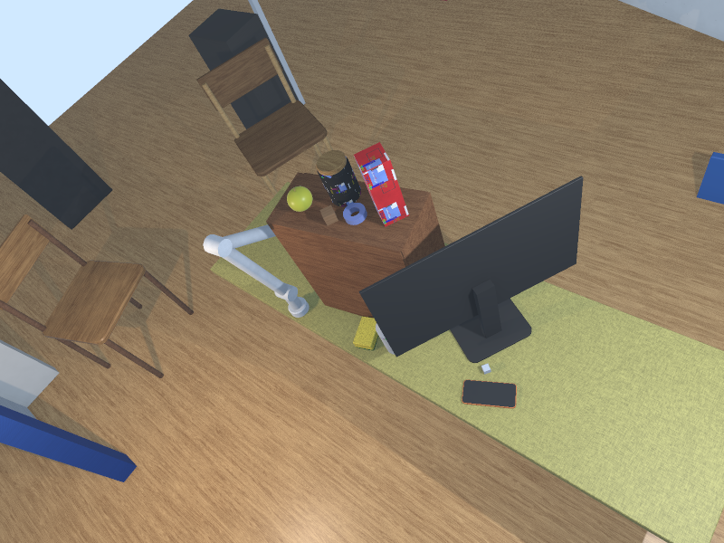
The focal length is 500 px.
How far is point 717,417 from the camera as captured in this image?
129.1 cm

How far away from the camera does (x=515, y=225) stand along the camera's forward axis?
4.105 ft

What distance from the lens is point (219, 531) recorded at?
2124 millimetres

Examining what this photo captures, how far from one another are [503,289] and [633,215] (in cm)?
130.0

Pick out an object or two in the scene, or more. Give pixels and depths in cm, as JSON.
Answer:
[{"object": "jar", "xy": [338, 177], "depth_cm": 131.2}, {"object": "sponge", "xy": [366, 334], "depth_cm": 168.6}, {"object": "block", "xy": [328, 215], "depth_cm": 135.9}, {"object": "monitor", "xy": [480, 279], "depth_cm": 136.9}]

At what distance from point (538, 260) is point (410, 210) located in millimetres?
398

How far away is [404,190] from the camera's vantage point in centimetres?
137.4

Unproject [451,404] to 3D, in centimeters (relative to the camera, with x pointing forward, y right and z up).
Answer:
(151.1, 26.7, -39.7)

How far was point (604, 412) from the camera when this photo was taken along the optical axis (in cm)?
137.5

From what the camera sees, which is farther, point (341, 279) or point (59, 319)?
point (59, 319)

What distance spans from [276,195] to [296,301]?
0.656m

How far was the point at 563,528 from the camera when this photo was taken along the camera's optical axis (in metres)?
1.776

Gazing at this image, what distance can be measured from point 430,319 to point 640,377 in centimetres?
60.0

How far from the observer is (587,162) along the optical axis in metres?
2.620

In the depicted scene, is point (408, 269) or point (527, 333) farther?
point (527, 333)

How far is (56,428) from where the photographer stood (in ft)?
6.881

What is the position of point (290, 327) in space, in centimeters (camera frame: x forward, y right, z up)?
(259.6, -36.6, -28.7)

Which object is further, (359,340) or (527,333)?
(359,340)
